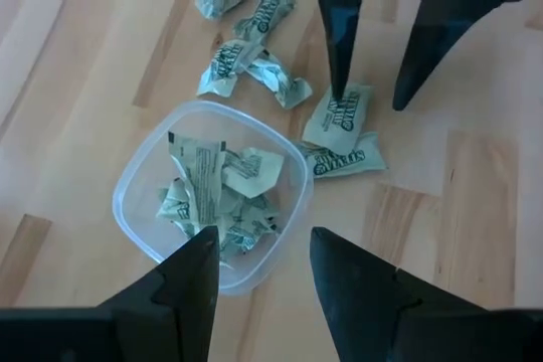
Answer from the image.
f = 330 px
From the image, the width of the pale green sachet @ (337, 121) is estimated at 33 mm.
